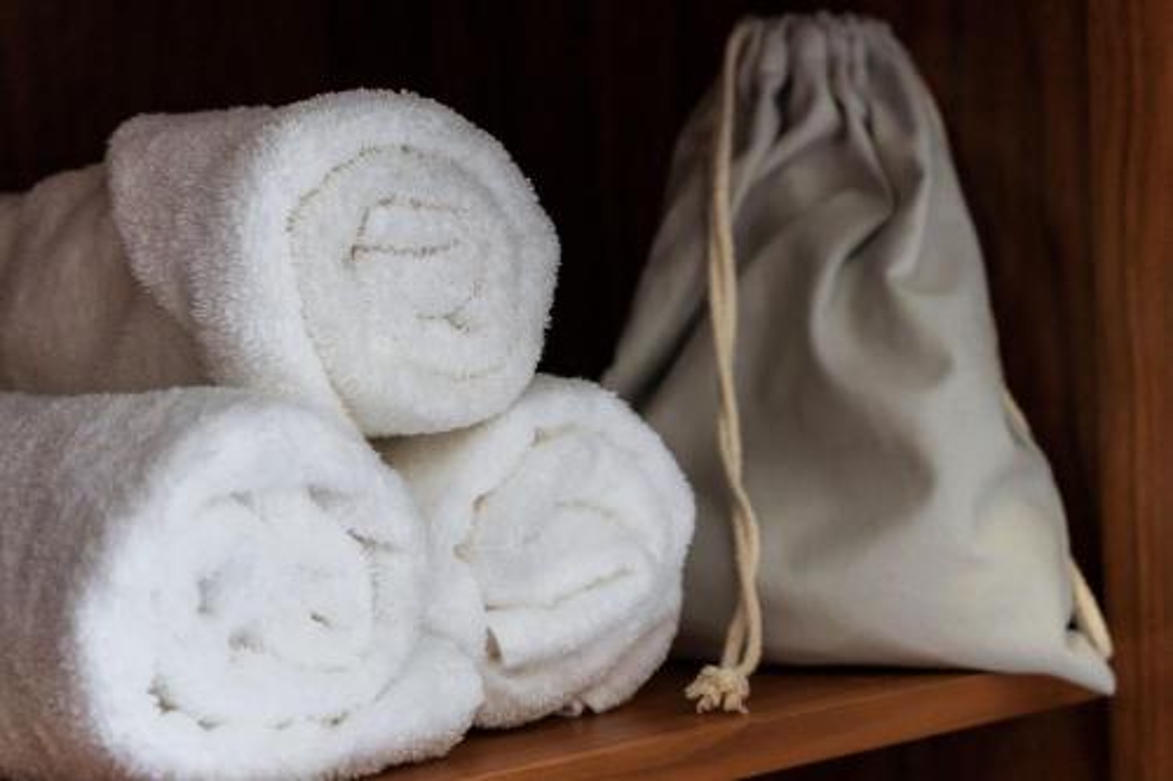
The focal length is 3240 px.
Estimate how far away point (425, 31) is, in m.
1.580
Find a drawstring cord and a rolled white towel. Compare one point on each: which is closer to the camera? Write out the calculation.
Drawstring cord: pixel (728, 423), depth ≈ 133.5 cm
Rolled white towel: pixel (559, 545), depth ≈ 119.0 cm
Compare the depths: 119.0 < 133.5
Answer: rolled white towel
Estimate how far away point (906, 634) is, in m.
1.309
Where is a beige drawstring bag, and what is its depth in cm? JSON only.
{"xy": [845, 385], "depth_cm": 133.7}
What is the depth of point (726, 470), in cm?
133.3
